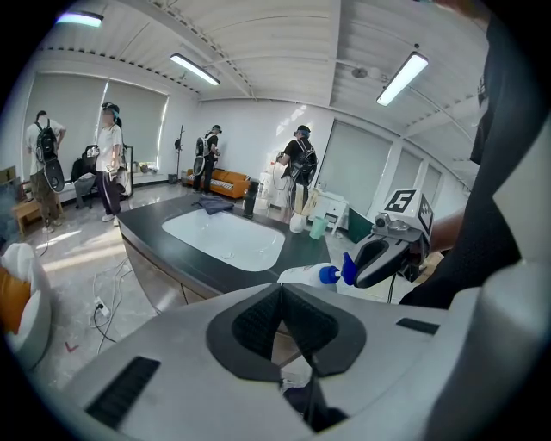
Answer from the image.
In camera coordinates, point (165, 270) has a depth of 28 cm.
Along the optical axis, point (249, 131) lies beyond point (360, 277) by 286 cm.
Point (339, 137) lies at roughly 268 cm from the camera.
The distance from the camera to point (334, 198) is 261 cm.
